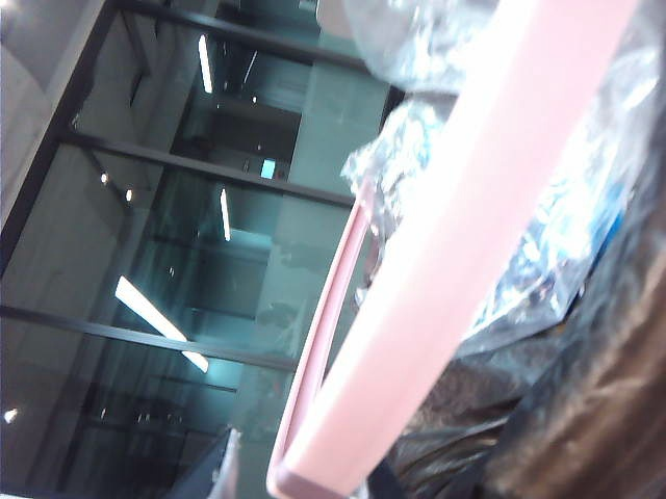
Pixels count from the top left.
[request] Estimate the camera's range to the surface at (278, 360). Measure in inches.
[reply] 111.9
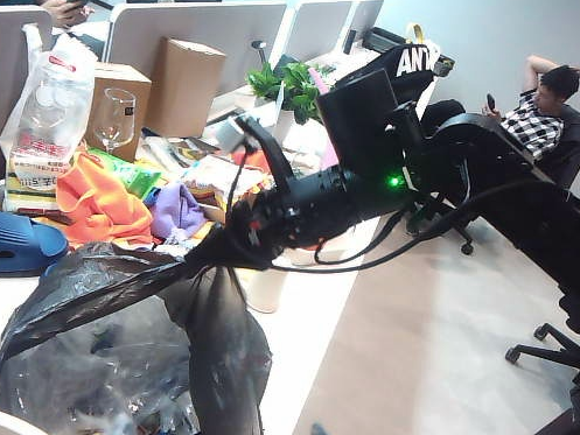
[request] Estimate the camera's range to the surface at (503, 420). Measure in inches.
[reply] 82.3
